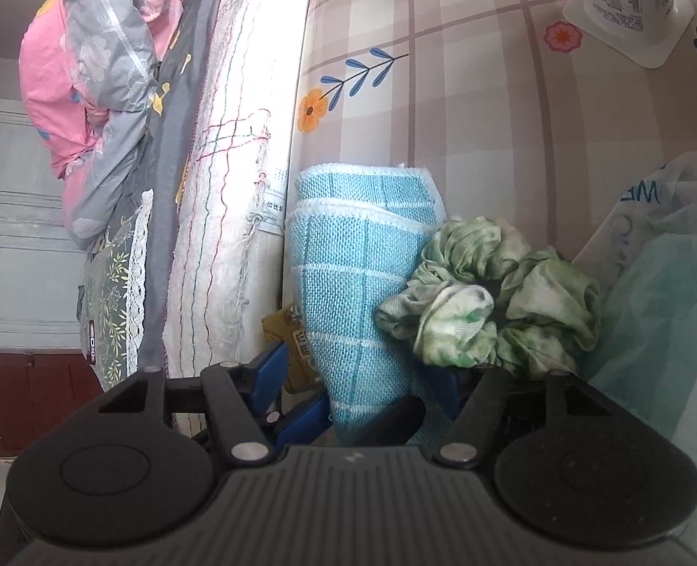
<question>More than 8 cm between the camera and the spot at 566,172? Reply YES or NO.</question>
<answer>YES</answer>
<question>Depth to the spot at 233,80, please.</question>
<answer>22.9 cm</answer>
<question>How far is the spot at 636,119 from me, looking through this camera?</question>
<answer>10.6 cm</answer>
